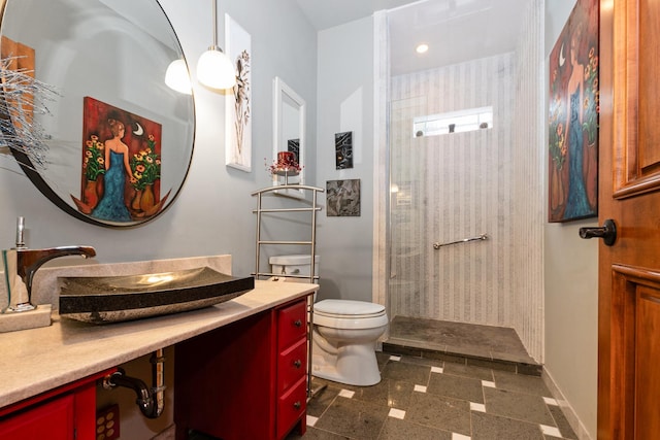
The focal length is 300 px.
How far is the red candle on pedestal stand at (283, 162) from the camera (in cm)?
197.3
